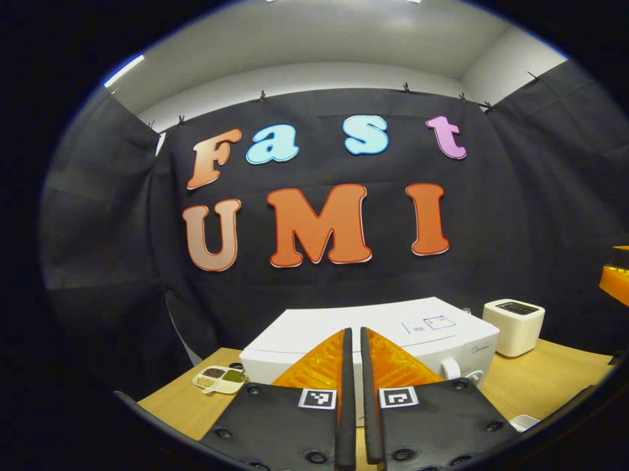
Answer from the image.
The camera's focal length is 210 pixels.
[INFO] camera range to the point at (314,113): 32 inches.
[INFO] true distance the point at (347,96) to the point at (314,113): 8 inches.
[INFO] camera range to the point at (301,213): 29 inches.
